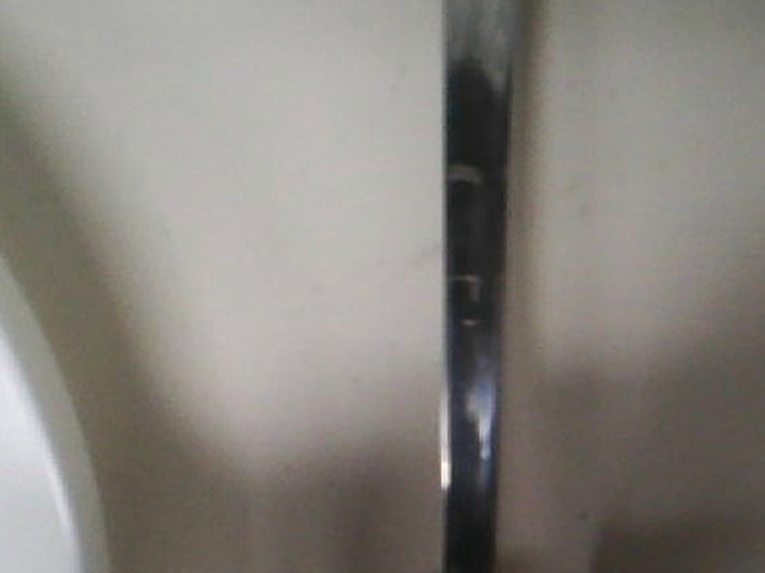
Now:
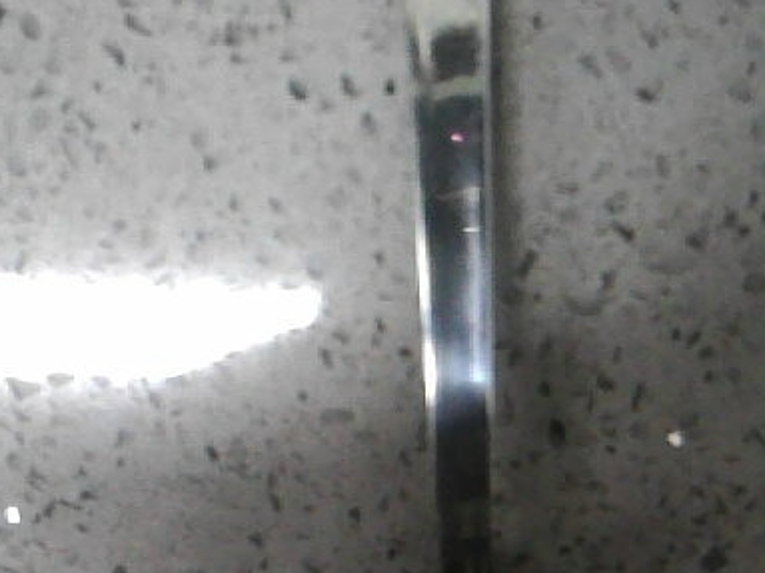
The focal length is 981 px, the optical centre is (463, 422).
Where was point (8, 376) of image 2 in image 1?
out of view
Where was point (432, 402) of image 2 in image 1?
moved
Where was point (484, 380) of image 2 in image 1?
moved
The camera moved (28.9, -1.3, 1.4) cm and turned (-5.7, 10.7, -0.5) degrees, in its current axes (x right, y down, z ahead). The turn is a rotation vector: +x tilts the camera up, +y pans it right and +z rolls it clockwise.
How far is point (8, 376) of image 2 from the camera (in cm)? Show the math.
Match in image 1: out of view, so can't triangulate
Estimated depth ≈ 11.4 cm
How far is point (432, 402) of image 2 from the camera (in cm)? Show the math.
Match in image 1: it moved, so can't triangulate
Estimated depth ≈ 11.6 cm
